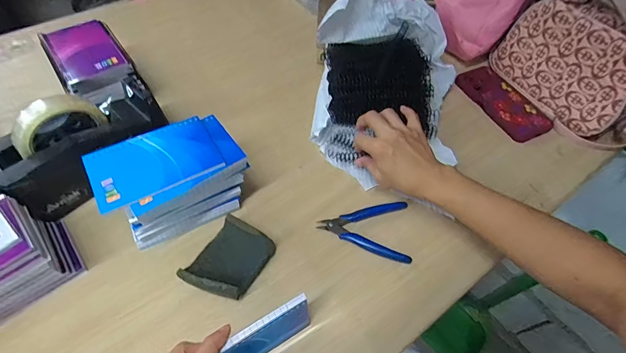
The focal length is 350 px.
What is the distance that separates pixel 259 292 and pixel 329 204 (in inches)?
5.76

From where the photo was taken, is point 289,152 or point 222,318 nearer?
point 222,318

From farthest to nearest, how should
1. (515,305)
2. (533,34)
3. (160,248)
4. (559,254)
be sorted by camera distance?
(515,305), (533,34), (160,248), (559,254)

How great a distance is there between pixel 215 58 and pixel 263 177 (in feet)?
0.94

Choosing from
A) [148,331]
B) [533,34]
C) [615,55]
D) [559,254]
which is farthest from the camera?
[533,34]

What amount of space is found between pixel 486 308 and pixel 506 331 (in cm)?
9.0

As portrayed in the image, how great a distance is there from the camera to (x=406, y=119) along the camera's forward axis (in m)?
0.47

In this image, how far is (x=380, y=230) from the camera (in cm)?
46.2

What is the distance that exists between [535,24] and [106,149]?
0.66 metres

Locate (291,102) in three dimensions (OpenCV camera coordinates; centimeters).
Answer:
(-3.6, -12.9, 60.7)

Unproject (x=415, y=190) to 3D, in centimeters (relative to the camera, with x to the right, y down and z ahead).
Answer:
(12.4, 1.7, 42.5)

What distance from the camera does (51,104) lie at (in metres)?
0.41

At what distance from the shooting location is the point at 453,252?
46.0cm

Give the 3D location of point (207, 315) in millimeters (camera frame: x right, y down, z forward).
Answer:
(-121, 161, 404)

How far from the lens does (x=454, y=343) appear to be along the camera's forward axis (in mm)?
1256

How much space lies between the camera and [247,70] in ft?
2.11

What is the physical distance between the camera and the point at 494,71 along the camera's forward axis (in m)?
0.66

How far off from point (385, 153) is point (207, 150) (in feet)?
0.69

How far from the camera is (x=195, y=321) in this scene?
1.313 feet

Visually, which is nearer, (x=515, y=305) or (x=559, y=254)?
(x=559, y=254)

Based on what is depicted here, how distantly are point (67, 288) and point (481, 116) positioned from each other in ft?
2.15

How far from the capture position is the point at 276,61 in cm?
65.7

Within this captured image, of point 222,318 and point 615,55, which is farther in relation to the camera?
point 615,55
